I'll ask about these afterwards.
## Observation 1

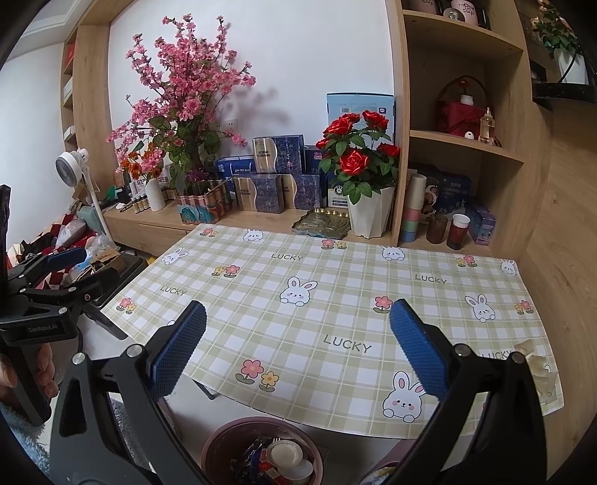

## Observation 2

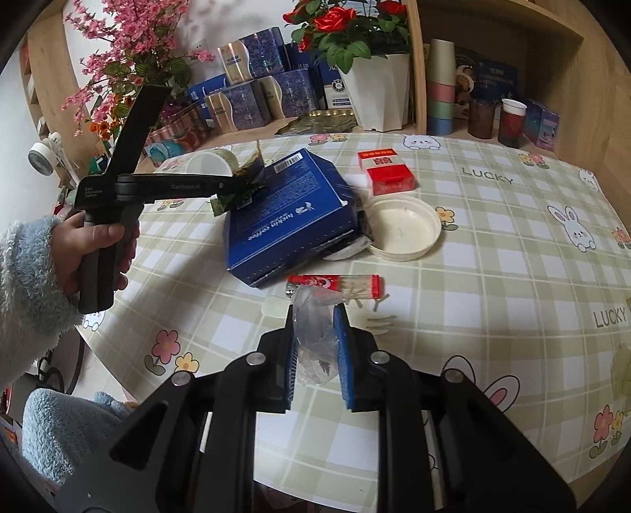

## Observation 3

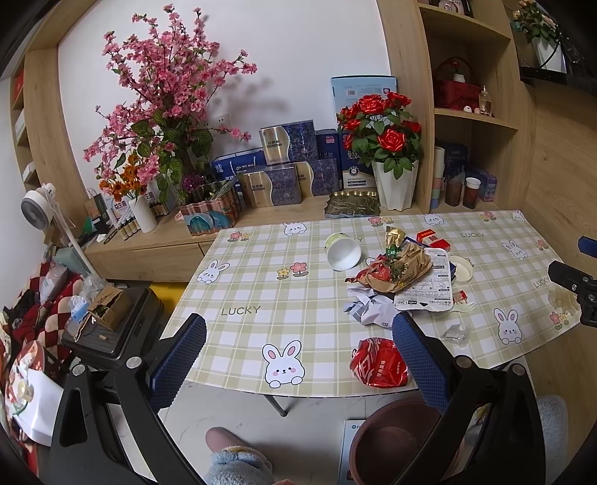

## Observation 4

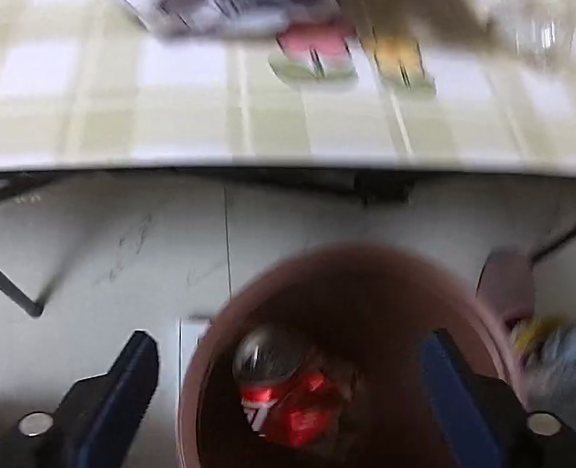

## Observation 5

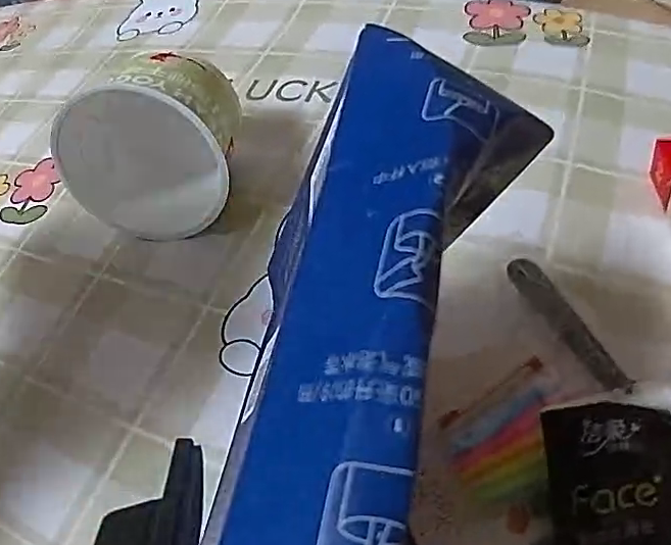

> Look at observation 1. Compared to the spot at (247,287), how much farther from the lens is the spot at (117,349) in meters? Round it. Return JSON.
{"result_m": 0.28}
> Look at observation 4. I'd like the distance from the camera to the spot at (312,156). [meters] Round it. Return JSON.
{"result_m": 0.17}
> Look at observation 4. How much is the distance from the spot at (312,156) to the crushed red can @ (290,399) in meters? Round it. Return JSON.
{"result_m": 0.31}
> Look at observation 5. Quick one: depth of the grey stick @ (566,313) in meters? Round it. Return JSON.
{"result_m": 0.22}
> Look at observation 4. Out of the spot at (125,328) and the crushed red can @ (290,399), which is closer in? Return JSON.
{"result": "crushed red can @ (290,399)"}
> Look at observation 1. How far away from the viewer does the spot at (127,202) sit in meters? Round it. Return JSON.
{"result_m": 1.41}
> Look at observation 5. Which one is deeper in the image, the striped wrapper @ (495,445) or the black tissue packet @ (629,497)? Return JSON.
{"result": "striped wrapper"}
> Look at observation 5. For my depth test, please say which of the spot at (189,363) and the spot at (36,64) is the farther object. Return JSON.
{"result": "spot at (36,64)"}
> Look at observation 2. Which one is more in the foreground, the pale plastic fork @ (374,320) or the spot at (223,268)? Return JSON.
{"result": "pale plastic fork @ (374,320)"}
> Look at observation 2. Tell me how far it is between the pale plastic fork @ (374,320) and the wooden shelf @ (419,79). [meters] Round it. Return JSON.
{"result_m": 0.46}
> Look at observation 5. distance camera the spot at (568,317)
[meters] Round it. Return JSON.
{"result_m": 0.22}
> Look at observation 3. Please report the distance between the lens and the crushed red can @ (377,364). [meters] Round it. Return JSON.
{"result_m": 0.32}
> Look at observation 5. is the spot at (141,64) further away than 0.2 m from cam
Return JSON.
{"result": true}
